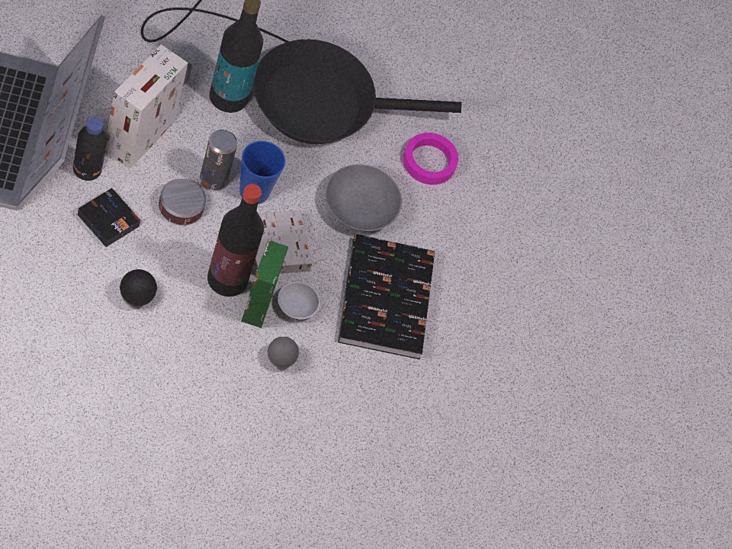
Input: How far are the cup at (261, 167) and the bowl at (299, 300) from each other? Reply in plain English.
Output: The distance is about 0.27 m.
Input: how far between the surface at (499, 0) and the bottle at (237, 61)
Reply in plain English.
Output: Just about 0.68 m.
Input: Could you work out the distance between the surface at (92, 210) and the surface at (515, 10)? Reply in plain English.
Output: That's roughly 1.02 m.
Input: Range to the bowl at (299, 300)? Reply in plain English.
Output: The bowl at (299, 300) sits about 4.06 m away.
